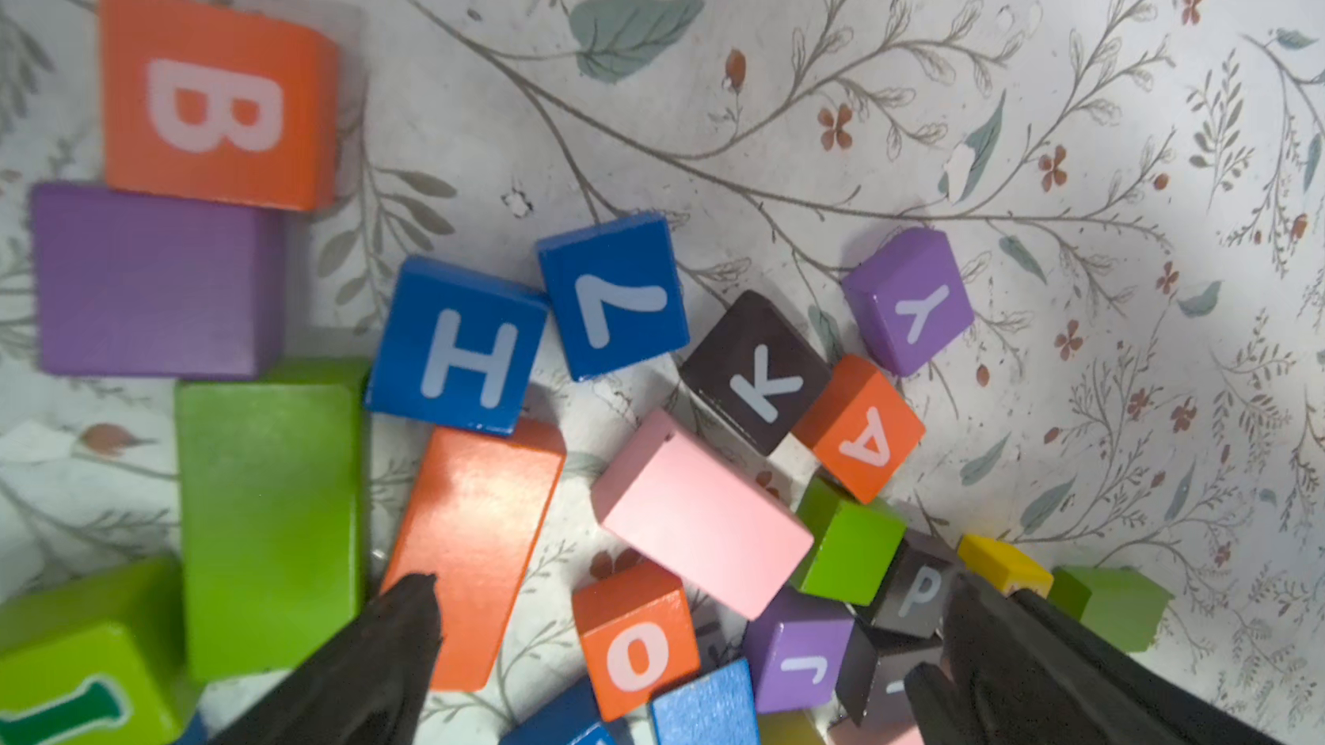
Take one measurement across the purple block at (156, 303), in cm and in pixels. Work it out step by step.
Real size ≈ 3.0 cm
Edge pixels: (155, 376), (159, 197)
Size in pixels = √((159 - 155)² + (376 - 197)²) = 179 px
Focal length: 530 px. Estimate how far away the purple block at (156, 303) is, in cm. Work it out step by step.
Depth = focal length · real size / size in pixels = 530 · 3.0 / 179 = 8.9 cm
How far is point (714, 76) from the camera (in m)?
0.132
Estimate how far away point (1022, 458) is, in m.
0.204
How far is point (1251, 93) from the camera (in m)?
0.205
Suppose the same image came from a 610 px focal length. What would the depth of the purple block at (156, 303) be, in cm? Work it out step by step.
Depth = focal length · real size / size in pixels = 610 · 3.0 / 179 = 10.2 cm
